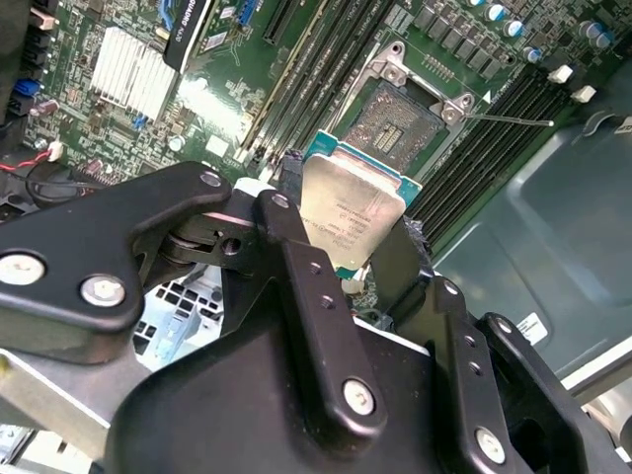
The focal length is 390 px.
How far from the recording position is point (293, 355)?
0.07 metres

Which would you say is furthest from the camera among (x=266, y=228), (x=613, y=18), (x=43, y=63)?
(x=43, y=63)

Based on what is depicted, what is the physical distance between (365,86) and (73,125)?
20.1cm

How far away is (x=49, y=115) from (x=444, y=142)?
269 mm

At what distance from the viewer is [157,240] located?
0.09 m

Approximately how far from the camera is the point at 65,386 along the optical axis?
0.06 meters

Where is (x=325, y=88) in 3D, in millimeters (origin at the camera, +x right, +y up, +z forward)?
(7, 92, 246)

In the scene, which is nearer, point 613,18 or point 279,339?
point 279,339

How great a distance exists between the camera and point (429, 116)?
0.828ft

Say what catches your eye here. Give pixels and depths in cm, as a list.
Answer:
- cpu (351, 207): 14.7 cm
- socket (407, 118): 25.4 cm

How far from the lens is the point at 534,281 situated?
0.709ft

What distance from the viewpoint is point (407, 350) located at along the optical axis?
90mm

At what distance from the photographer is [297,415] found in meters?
0.06

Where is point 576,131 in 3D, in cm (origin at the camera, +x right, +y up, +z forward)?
(16.7, 6.6, 24.7)

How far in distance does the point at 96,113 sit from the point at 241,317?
235mm

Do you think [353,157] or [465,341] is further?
[353,157]

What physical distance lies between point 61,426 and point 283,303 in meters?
0.04

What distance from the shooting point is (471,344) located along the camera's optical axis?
9.3cm
